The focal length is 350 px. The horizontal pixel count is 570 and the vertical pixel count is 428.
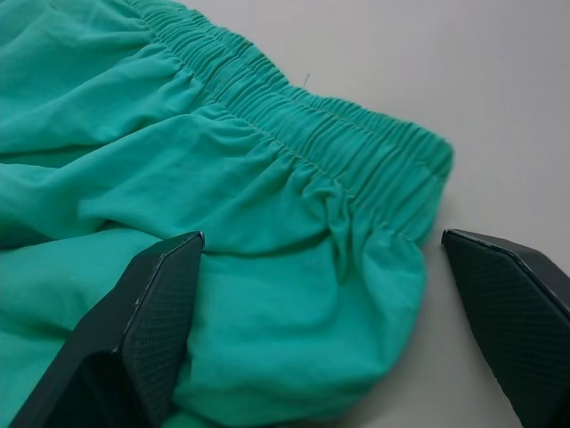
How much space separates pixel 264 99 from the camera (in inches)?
4.71

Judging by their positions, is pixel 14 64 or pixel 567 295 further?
pixel 14 64

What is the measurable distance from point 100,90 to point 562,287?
14.9 centimetres

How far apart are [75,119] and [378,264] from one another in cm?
11.7

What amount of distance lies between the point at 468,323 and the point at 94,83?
0.15 m

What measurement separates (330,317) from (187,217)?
0.05 metres

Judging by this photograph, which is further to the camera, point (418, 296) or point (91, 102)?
point (91, 102)

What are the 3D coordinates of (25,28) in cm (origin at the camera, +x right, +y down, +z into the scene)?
(-11.6, -8.2, 15.3)

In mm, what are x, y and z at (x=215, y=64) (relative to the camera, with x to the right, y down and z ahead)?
(-26, -56, 131)

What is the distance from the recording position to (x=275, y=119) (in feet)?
0.36

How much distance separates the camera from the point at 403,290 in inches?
3.13

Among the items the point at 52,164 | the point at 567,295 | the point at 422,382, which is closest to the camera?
the point at 567,295

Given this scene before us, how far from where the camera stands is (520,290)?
6.8cm

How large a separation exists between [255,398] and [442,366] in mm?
47

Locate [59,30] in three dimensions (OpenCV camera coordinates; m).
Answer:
(-0.096, -0.078, 0.147)

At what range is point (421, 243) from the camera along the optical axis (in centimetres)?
8.7

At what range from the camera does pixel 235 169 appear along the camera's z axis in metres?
0.11

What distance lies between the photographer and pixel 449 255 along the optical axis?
0.09 metres

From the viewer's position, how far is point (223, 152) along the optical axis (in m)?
0.11

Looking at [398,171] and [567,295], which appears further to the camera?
[398,171]

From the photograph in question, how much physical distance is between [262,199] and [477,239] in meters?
0.06

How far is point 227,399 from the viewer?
0.07 metres

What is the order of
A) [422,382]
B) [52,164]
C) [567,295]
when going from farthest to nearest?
1. [52,164]
2. [422,382]
3. [567,295]
